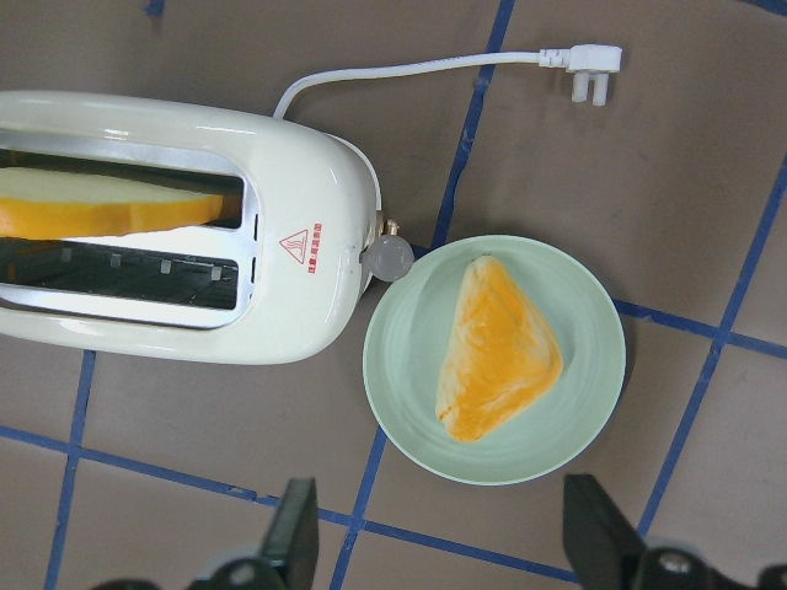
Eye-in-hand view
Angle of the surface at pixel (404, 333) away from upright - 75°
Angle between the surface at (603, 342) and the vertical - 55°
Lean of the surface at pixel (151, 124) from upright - 83°
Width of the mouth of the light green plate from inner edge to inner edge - 18.9 cm
